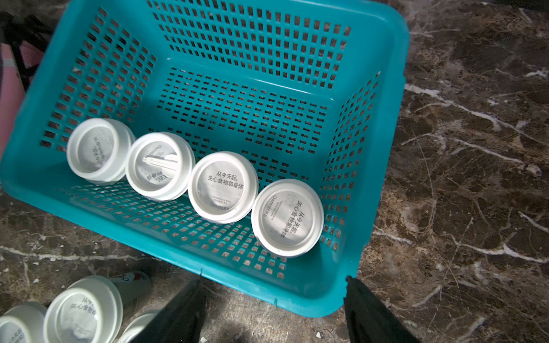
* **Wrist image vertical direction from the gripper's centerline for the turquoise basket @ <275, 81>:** up
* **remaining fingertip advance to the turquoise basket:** 24.5 cm
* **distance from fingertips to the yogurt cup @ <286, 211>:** 9.5 cm
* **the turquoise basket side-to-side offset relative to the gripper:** right by 0.3 cm
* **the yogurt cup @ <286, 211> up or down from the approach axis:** down
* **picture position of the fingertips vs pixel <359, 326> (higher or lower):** higher
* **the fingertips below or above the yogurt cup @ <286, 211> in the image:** below
